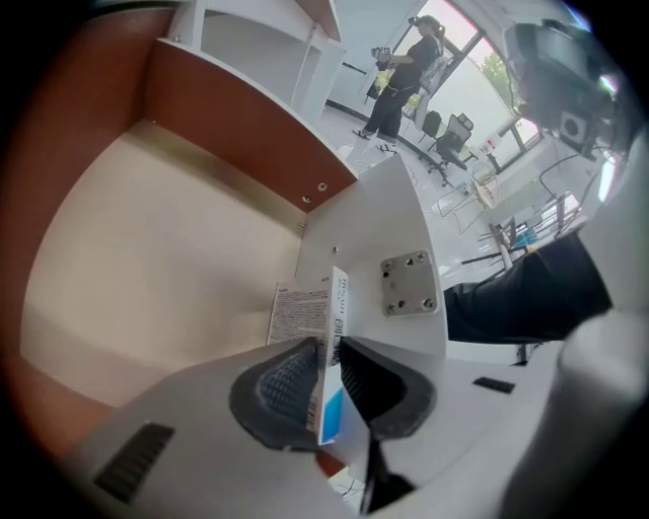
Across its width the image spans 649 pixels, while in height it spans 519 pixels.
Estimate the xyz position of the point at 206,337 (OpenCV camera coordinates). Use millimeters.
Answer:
(-111, 72, 109)

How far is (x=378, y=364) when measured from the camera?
2.59 inches

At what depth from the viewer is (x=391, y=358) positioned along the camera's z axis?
6.8 centimetres

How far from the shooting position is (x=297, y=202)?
20.8 centimetres

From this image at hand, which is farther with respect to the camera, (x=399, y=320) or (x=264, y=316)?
(x=264, y=316)

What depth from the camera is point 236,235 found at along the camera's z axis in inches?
5.94

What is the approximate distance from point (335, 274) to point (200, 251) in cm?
13.0

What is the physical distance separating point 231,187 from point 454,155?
125.51 inches

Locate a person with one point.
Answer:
(401, 76)

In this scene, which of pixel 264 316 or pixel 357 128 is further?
pixel 357 128

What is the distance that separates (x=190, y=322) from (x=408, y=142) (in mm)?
3276

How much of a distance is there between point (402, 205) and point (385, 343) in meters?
0.108

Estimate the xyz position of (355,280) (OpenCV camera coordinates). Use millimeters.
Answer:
(24, 18, 125)

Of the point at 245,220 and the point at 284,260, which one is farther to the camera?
the point at 284,260

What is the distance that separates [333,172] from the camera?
165 millimetres

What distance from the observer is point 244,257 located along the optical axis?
15.2cm

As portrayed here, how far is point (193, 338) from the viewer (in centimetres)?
10.1

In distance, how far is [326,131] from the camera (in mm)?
1256
